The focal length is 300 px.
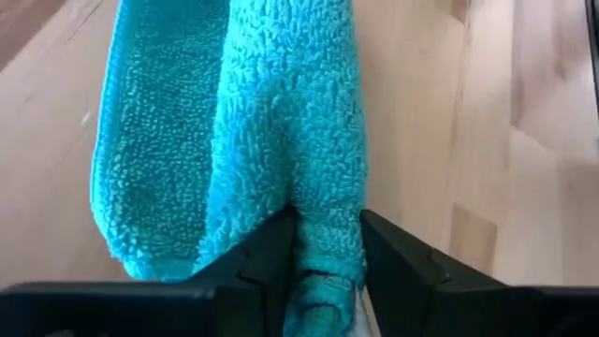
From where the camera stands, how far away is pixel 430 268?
0.065 meters

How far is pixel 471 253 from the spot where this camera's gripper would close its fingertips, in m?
0.065

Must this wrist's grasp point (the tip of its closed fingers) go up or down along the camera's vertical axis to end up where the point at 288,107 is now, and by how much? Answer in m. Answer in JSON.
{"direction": "up", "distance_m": 0.039}

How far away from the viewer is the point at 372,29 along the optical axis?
0.141m

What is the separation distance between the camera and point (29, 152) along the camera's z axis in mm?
83

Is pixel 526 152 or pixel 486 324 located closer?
pixel 486 324

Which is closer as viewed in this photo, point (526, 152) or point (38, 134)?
point (38, 134)

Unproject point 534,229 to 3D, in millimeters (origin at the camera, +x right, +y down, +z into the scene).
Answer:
(112, 28, 144)

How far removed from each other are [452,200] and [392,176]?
1.19 inches

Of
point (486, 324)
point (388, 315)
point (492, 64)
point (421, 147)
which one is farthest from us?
point (492, 64)

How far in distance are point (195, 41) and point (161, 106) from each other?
32 mm

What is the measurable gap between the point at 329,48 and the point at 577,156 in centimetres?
16.7

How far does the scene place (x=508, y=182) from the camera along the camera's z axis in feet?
0.473

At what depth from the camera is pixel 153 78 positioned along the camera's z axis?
0.362 ft

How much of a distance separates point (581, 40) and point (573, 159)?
96mm

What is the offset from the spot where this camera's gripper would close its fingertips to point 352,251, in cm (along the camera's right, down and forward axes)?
(0.4, 0.4, -2.2)

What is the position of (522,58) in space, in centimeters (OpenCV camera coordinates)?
(12.8, -6.6, 17.4)

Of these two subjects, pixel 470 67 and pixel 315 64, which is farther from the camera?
pixel 470 67

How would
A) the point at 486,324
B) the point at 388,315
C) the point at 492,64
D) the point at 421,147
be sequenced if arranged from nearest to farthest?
the point at 486,324 < the point at 388,315 < the point at 421,147 < the point at 492,64

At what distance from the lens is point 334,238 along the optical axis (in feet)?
0.290

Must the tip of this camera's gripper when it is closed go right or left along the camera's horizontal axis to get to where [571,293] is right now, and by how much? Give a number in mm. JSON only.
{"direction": "right", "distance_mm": 22}

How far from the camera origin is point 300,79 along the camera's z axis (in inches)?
3.76

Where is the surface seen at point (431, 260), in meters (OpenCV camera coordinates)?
(0.029, 0.020, 0.068)

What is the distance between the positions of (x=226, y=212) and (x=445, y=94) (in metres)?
0.118

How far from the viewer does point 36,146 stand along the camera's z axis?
0.276ft

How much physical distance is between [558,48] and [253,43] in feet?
0.675

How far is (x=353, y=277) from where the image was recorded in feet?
0.280
